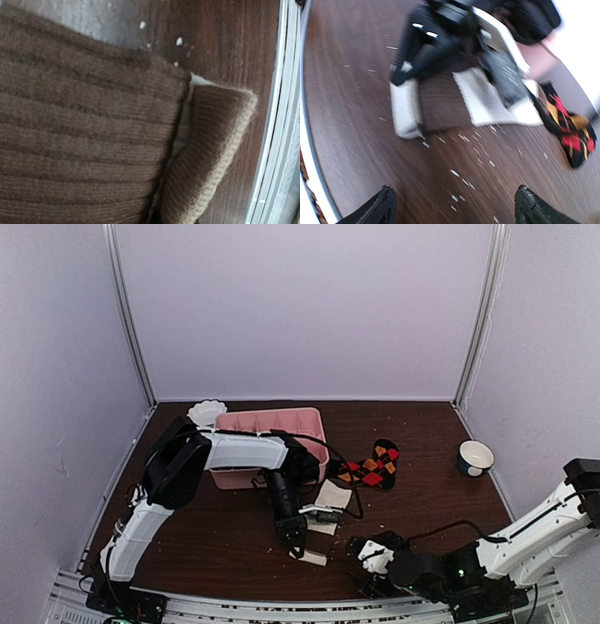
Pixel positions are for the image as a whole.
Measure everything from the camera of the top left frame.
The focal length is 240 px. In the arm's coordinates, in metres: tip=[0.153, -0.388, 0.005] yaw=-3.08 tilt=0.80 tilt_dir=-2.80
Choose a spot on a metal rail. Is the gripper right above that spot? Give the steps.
Metal rail: at (290, 96)
Spot straight below the gripper: (167, 217)
Error right in the picture ≈ 0.156 m
Error up in the picture ≈ 0.028 m
Picture right, in the arm's axes = (cos(yaw), sin(yaw)) = (cos(-3.08), sin(-3.08)) = (-0.998, -0.062)
Picture up, in the arm's axes = (-sin(yaw), cos(yaw)) = (0.062, -0.998)
Move = error right × picture right + error up × picture up = 0.156 × (-0.998, -0.062) + 0.028 × (0.062, -0.998) = (-0.154, -0.038) m
Goal = tip + move = (0.153, -0.388) + (-0.154, -0.038) = (-0.001, -0.426) m
Distance to move = √((-0.154)² + (-0.038)²) = 0.159 m
Lined up (within 0.02 m)? 0.159 ≥ 0.02, so no
